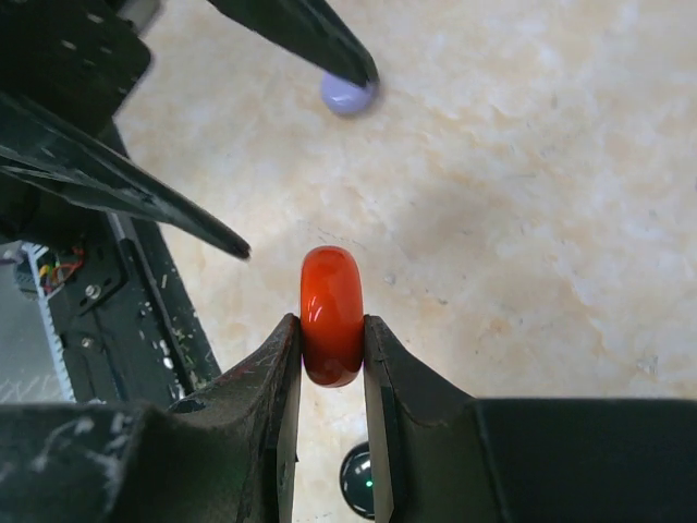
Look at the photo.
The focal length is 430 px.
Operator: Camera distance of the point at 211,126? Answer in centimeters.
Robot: 42.9
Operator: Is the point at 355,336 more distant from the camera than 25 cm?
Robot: no
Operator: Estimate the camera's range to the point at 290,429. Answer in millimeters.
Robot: 104
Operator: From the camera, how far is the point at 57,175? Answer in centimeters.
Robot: 11.6
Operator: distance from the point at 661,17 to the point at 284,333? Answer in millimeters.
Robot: 350
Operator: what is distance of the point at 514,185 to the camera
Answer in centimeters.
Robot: 30.6
